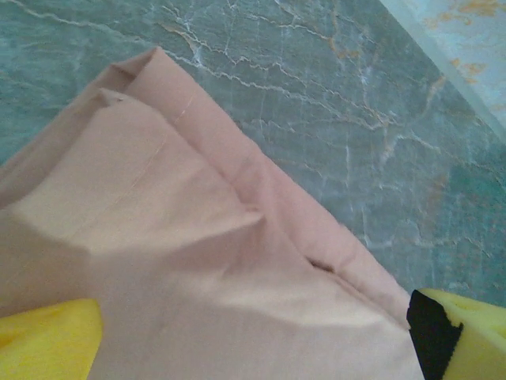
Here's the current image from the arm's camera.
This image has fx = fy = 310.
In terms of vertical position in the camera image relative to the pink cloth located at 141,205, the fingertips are further down.
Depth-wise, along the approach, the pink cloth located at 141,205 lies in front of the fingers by 3 cm.
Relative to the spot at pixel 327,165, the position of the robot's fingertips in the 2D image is lower.
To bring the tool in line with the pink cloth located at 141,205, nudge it left.
